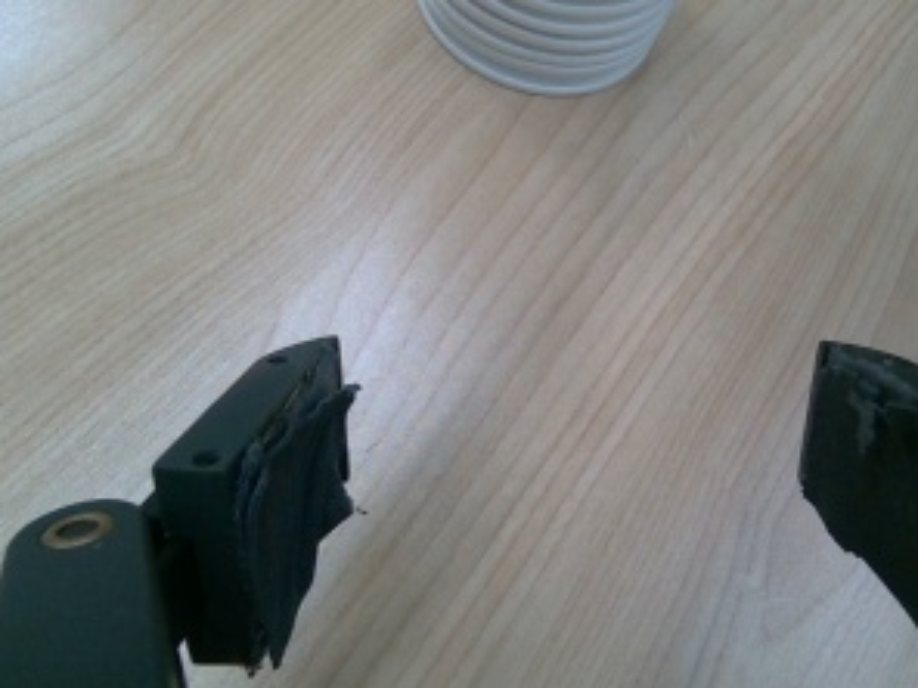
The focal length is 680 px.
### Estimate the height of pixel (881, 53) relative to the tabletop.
0.0 inches

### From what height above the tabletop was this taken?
5.7 inches

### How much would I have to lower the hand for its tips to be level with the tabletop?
1.6 inches

